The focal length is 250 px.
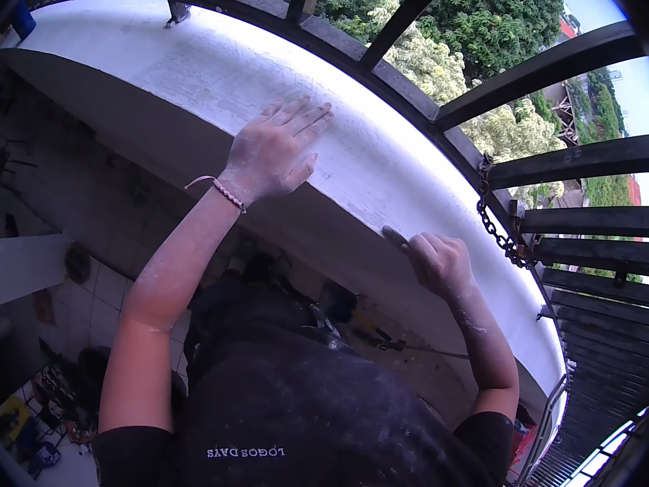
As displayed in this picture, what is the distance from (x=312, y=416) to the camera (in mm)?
173

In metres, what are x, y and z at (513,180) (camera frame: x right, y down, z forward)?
(0.252, -0.083, 0.253)

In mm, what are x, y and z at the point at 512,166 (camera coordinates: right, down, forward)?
(253, -102, 253)

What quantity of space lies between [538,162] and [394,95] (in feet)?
0.674

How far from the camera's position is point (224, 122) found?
282 millimetres

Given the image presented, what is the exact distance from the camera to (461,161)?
291 mm

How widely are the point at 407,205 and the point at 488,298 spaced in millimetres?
302

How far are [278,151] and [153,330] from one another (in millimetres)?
260

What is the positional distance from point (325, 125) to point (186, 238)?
0.231 metres

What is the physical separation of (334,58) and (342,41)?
2.5 centimetres

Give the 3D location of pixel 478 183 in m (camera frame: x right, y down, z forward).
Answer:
(0.218, -0.084, 0.295)

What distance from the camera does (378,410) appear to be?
190 mm

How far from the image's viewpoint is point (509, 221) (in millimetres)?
320

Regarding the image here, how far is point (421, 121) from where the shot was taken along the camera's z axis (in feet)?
0.894

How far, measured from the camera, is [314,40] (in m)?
0.228

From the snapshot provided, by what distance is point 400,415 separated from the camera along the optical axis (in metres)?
0.187

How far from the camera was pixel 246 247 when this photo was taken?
1343mm

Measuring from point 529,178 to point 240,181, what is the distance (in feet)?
1.203
